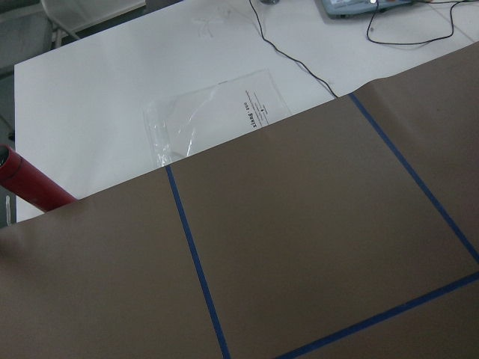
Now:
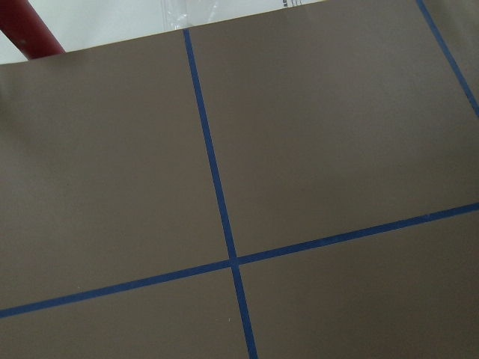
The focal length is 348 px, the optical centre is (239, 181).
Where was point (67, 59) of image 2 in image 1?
[73, 206]
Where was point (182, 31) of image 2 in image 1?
[165, 168]
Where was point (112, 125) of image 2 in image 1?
[114, 262]
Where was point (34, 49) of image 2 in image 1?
[47, 204]
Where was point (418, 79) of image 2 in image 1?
[371, 176]
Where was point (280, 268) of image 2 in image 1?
out of view
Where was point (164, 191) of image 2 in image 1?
[163, 318]
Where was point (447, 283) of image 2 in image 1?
out of view
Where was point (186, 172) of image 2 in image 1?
[181, 296]
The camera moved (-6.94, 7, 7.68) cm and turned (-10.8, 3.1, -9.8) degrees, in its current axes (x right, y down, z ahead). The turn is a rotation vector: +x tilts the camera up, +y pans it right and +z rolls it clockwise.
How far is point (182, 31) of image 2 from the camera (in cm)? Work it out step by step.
Same point in image 1: (165, 168)
Lens distortion: small
Without the rotation = (165, 168) rotated by (10.8, -3.1, 9.8) degrees = (152, 86)
Parallax in y = 86 − 31 = 55 px
Pixels from centre = 86 − 181 = -95 px
Depth = (focal length × move down − pixels from centre × move ahead) ÷ parallax = (348 × 7 − (-95) × 7.68) ÷ 55 = (2436 − (-729.6)) ÷ 55 = 3165.6 ÷ 55 = 57.6 cm
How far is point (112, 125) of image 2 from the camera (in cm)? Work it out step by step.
Same point in image 1: (114, 262)
Lens distortion: small
Without the rotation = (114, 262) rotated by (10.8, -3.1, 9.8) degrees = (89, 172)
Parallax in y = 172 − 125 = 47 px
Pixels from centre = 172 − 181 = -9 px
Depth = (focal length × move down − pixels from centre × move ahead) ÷ parallax = (348 × 7 − (-9) × 7.68) ÷ 47 = (2436 − (-69.12)) ÷ 47 = 2505.12 ÷ 47 = 53.3 cm
